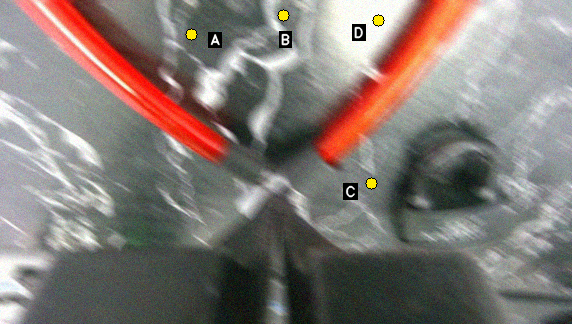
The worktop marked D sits 11.0 cm from the camera.
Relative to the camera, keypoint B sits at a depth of 11.0 cm.
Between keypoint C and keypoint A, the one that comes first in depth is keypoint A.
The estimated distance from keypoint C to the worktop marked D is 9.7 cm.
